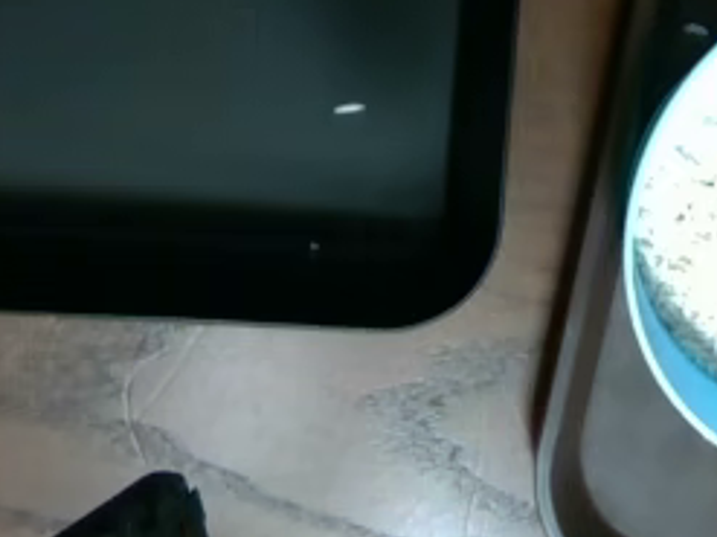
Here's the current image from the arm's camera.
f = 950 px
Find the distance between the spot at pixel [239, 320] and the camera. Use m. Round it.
0.24 m
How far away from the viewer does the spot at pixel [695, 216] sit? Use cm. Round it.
23 cm
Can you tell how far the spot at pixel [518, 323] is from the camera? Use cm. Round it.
26 cm
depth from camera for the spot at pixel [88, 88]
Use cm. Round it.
24 cm
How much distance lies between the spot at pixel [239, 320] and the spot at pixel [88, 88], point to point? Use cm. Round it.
7 cm
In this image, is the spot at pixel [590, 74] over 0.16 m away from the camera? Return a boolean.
true
